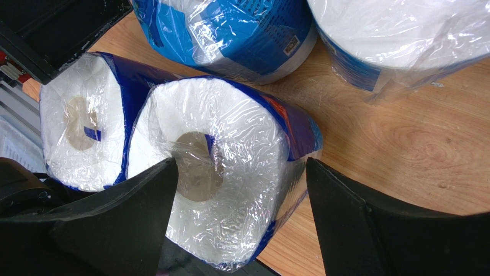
Question: For a grab at the centre of this view, which way would the grab be too far relative to the white roll at (x=405, y=41), left or right?
a. left b. right
Answer: a

Question: After a left-right flip of the picture, where would the white roll at (x=405, y=41) sit relative to the blue-wrapped paper roll at (x=244, y=39): left or right?
a. left b. right
Answer: a

